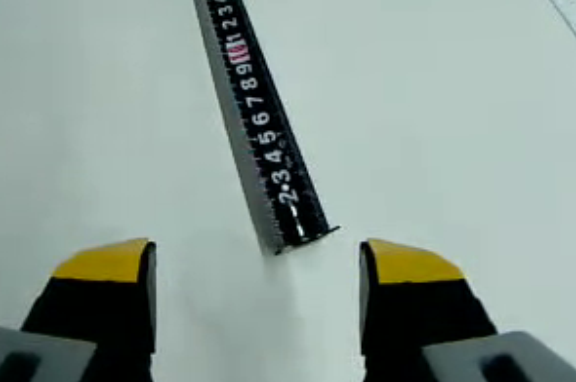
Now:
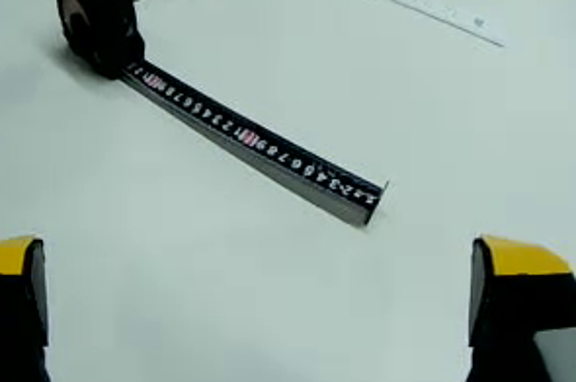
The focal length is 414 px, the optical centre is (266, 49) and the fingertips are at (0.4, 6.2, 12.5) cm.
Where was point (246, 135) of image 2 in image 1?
[238, 47]
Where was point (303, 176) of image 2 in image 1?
[254, 142]
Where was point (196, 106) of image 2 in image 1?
out of view
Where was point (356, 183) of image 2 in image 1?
[306, 195]
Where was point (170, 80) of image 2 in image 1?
out of view
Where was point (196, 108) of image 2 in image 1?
out of view
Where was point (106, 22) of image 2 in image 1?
out of view
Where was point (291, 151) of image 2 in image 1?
[268, 98]
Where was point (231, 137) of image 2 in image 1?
[220, 40]
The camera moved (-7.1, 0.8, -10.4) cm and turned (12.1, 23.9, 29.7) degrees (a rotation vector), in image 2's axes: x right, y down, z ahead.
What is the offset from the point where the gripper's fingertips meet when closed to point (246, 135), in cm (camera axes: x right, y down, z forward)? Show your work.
Same point in image 1: (238, 47)
Lens distortion: small
Without the rotation = (238, 47) rotated by (-12.1, -23.9, -29.7) degrees = (81, 204)
Parallax in x = 81 - 246 = -165 px
Pixels from centre = 81 - 266 = -185 px
Depth = (focal length · move right - pixels from centre · move ahead) / parallax = (414 · (-7.1) - (-185) · (-10.4)) / (-165) = (-2939.4 - 1924) / (-165) = -4863.4 / (-165) = 29.5 cm
Right of the camera = (x - centre x) · depth / focal length = (246 - 266) · 29.5 / 414 = -1.4 cm
Down from the camera = (y - centre y) · depth / focal length = (135 - 49) · 29.5 / 414 = 6.1 cm
From the fingertips = (right, down, depth) - fingertips = (-1.4, 6.1, 29.5) - (0.4, 6.2, 12.5) = (-1.8, -0.1, 17.0) cm
If I closed now, would that point be between the fingertips? no
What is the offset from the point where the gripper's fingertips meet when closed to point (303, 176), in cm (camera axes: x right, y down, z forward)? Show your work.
Same point in image 1: (254, 142)
Lens distortion: small
Without the rotation = (254, 142) rotated by (-12.1, -23.9, -29.7) degrees = (152, 290)
Parallax in x = 152 - 303 = -151 px
Pixels from centre = 152 - 266 = -114 px
Depth = (focal length · move right - pixels from centre · move ahead) / parallax = (414 · (-7.1) - (-114) · (-10.4)) / (-151) = (-2939.4 - 1185.6) / (-151) = -4125 / (-151) = 27.3 cm
Right of the camera ≈ 2.5 cm
Down from the camera ≈ 8.7 cm
From the fingertips = (right, down, depth) - fingertips = (2.5, 8.7, 27.3) - (0.4, 6.2, 12.5) = (2.1, 2.5, 14.8) cm
If I closed now, would that point be between the fingertips? no
